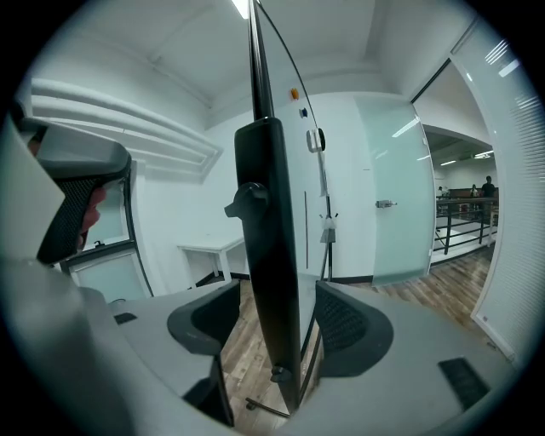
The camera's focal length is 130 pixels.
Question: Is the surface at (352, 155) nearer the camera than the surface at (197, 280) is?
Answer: yes

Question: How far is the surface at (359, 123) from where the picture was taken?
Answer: 1.1 m

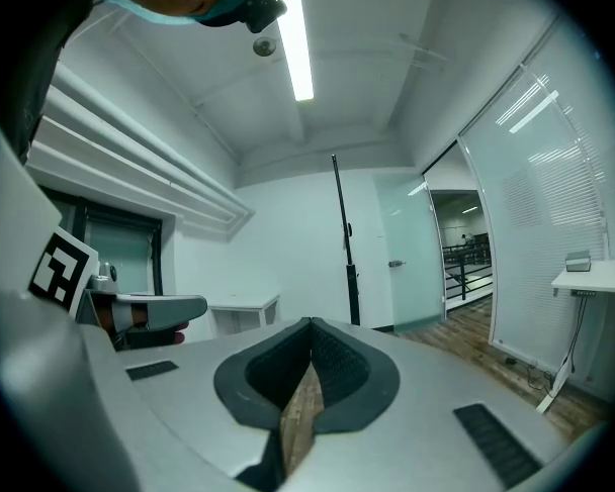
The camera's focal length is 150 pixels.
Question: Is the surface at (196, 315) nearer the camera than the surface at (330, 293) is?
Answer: yes

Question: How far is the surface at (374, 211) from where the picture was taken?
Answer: 2.1 m

